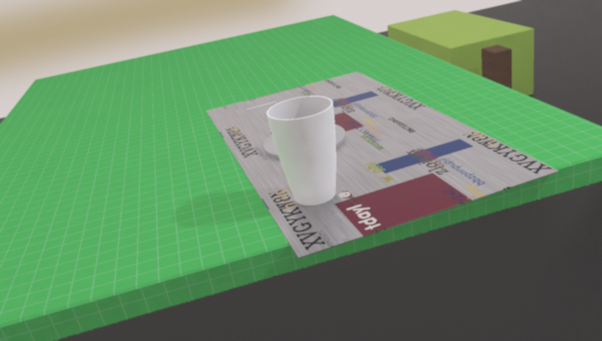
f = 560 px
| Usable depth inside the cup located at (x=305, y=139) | 8.7 centimeters |
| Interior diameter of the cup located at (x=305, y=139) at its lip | 5.7 centimeters |
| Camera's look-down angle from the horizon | 25° |
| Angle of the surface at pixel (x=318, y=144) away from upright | 5° |
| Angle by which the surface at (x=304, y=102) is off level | 88° |
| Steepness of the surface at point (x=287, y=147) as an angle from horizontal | 85° |
